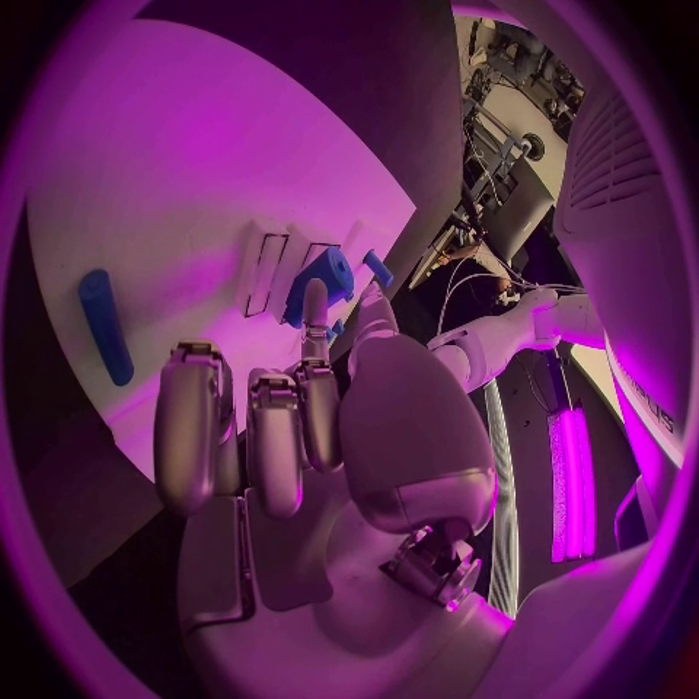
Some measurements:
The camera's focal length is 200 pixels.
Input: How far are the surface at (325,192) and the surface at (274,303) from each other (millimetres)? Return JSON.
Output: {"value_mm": 77}
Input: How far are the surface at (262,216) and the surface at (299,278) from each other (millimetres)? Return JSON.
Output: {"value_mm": 47}
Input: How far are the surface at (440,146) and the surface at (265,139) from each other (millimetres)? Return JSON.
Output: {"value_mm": 253}
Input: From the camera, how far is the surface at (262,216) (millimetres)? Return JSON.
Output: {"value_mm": 99}
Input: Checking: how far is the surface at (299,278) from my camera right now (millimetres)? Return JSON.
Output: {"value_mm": 139}
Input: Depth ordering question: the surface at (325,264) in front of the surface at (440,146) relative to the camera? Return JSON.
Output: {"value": true}
